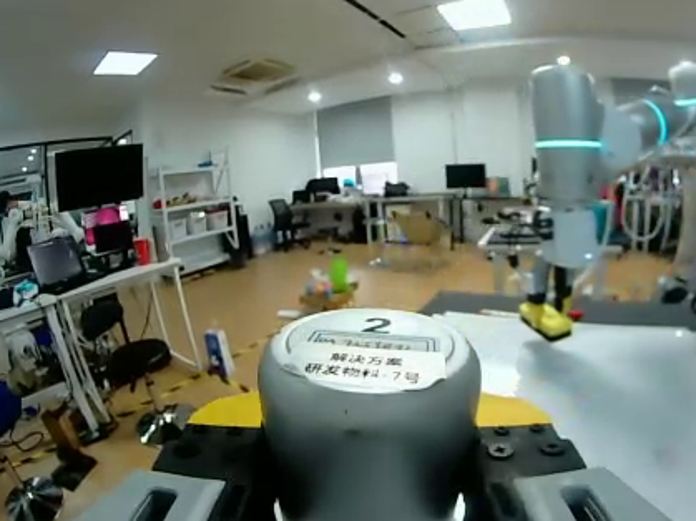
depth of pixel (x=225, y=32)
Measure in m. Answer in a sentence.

Pixel (x=225, y=32) has a depth from the camera of 2.66 m.

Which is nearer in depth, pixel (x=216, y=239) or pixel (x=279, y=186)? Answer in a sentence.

Out of pixel (x=216, y=239) and pixel (x=279, y=186), closest to the camera is pixel (x=216, y=239).

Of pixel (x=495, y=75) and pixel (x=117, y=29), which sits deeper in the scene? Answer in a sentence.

Of pixel (x=495, y=75) and pixel (x=117, y=29), the more remote from the camera is pixel (x=495, y=75).

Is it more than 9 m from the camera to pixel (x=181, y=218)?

No

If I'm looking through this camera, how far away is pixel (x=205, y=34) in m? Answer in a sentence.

The camera sees pixel (x=205, y=34) at a depth of 2.62 m.

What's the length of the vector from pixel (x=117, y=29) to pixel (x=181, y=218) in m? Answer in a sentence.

In the real scene, pixel (x=117, y=29) and pixel (x=181, y=218) are separated by 2.79 m, point to point.

